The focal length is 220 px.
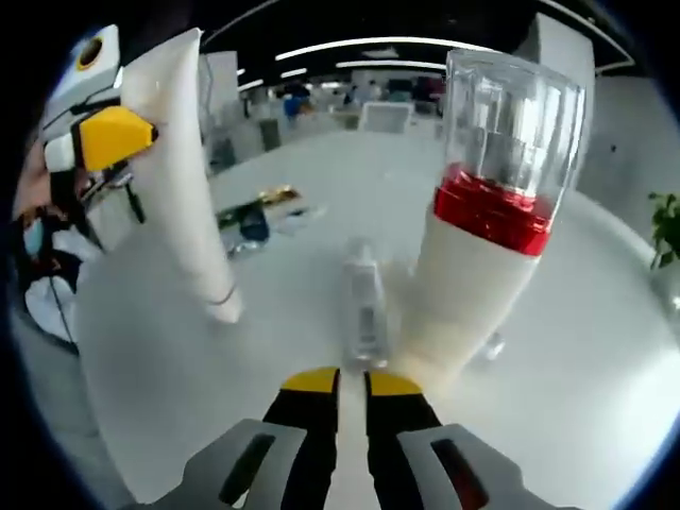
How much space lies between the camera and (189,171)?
0.252 ft

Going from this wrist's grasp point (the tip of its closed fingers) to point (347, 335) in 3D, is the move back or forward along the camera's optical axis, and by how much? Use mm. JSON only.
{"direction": "forward", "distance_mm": 31}

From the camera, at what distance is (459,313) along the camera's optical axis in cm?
6.8

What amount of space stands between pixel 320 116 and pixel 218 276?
2.68 meters

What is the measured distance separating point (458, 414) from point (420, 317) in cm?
9.2

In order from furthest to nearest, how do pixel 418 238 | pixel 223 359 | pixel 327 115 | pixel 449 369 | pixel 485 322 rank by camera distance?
pixel 327 115
pixel 418 238
pixel 223 359
pixel 449 369
pixel 485 322

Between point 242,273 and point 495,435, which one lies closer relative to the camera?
point 495,435

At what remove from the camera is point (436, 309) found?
74 mm

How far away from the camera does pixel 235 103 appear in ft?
8.34

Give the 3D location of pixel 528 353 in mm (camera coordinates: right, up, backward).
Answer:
(146, -73, -136)

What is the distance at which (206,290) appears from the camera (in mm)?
129

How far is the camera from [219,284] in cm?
13.4

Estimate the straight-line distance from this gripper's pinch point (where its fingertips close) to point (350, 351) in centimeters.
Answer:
2.6

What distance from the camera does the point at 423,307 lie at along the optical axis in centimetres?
7.9

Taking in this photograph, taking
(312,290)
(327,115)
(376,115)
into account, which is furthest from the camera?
(327,115)

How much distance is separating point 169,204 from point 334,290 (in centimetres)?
14.6

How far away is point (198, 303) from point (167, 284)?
2.85 inches

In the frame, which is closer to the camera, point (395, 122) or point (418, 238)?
point (418, 238)

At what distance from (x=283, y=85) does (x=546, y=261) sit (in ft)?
14.07

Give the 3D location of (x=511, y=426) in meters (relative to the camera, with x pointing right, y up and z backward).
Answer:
(0.108, -0.110, -0.095)

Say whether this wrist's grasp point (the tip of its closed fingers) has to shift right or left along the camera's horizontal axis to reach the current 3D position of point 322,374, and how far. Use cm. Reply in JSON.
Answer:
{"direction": "left", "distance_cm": 2.6}

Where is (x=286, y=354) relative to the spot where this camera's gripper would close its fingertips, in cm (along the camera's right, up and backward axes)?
(-6.0, -0.9, -2.1)

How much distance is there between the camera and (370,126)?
147.0cm

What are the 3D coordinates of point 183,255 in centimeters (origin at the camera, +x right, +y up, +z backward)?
(-10.0, 0.6, -10.4)

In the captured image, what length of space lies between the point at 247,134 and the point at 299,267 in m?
3.54

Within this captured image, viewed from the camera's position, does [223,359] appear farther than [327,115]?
No

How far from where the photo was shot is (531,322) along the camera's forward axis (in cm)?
15.7
